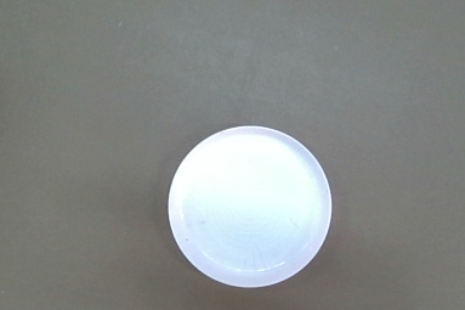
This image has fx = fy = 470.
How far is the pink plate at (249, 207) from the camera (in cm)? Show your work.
Real size: about 18.4 cm
Edge pixels: (168, 207), (332, 207)
Size in pixels = 332 - 168 = 164 px
Distance from the camera = focal length * real size / size in pixels = 470 * 18.4 / 164 = 52.7 cm
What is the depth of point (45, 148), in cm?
54.1
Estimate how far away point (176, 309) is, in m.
0.57
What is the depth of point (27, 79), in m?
0.53
